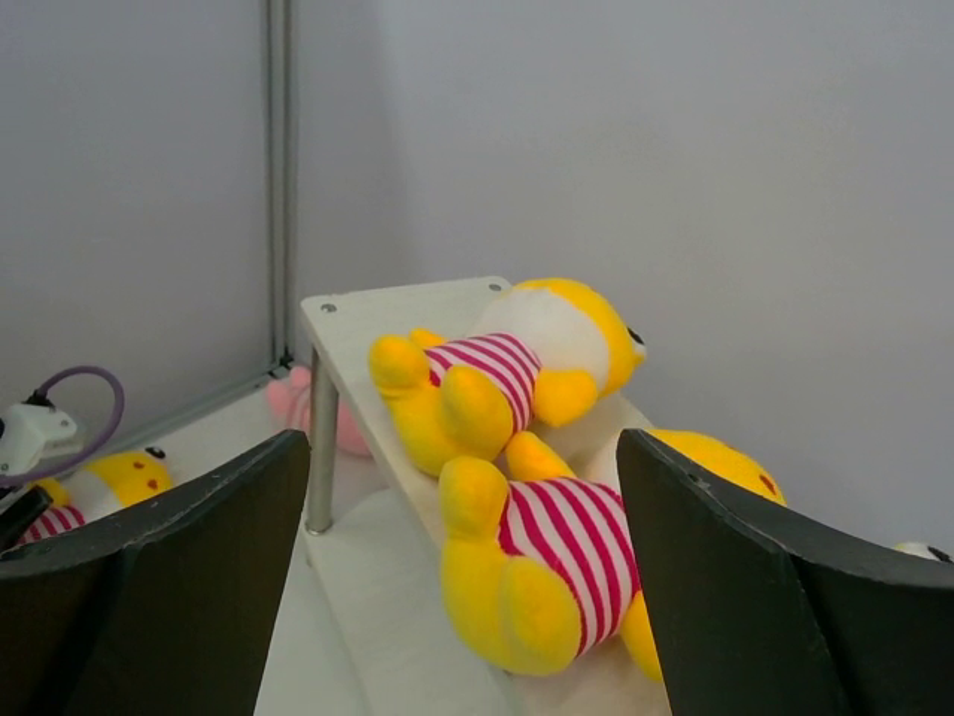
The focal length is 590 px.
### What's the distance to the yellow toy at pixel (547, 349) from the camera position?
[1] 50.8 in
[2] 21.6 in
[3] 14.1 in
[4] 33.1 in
[3]

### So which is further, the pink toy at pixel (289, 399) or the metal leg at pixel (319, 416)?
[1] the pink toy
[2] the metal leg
[1]

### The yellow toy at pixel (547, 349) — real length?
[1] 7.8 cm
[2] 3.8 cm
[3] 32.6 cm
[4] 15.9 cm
[4]

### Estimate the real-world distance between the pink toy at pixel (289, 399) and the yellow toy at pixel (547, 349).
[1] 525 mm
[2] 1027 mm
[1]

